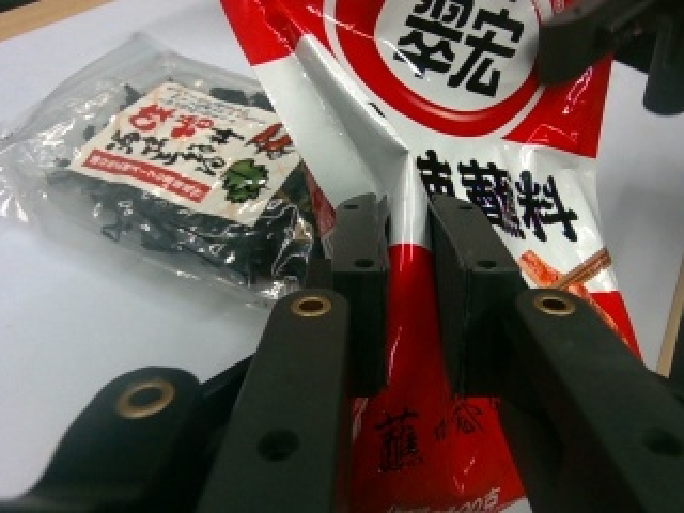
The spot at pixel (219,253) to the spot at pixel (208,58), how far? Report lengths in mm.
roughly 219 mm
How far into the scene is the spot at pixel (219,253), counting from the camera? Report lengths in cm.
roughly 23.8 cm
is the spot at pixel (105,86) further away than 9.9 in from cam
yep
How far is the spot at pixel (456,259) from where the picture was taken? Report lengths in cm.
roughly 8.7 cm
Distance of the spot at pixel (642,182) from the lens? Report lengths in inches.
roughly 13.8 in
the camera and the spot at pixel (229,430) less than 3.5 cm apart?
nope
